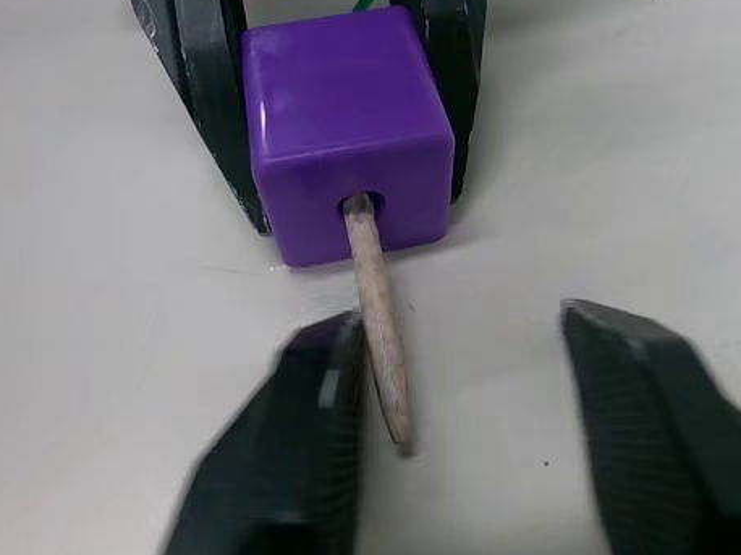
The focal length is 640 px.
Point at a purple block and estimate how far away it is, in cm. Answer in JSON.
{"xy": [345, 109], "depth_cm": 9.7}
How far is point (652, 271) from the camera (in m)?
0.11
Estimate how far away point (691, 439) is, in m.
0.07
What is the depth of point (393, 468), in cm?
9.3
